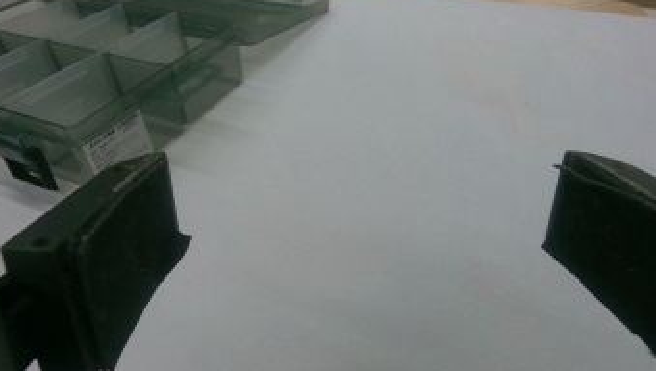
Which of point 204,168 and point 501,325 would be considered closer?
point 501,325

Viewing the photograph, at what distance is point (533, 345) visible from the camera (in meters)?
0.146

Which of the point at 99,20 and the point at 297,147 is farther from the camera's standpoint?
the point at 99,20

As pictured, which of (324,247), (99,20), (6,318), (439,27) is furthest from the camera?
(439,27)

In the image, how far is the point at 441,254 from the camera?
17.6cm

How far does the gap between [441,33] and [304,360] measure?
284 mm

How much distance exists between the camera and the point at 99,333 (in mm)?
67

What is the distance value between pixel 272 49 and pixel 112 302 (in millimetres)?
287

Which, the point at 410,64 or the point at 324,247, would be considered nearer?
the point at 324,247

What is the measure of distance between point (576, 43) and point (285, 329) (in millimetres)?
308

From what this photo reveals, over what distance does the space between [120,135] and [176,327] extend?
0.097 m

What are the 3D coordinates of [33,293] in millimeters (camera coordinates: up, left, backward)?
(-16, 43, -62)

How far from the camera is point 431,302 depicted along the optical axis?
0.160 metres

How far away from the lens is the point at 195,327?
156 mm

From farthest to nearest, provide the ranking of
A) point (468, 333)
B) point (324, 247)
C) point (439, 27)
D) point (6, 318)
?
point (439, 27) > point (324, 247) > point (468, 333) > point (6, 318)

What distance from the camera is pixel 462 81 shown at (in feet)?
0.919

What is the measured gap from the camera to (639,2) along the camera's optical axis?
4.259ft

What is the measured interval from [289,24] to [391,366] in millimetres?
294

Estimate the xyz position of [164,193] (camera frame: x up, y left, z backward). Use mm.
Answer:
(-2, 35, -90)

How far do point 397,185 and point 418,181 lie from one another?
0.011 m

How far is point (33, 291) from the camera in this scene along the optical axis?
6.2 cm

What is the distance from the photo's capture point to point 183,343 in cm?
15.2

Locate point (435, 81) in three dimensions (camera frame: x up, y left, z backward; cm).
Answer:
(7.1, -7.3, -28.1)
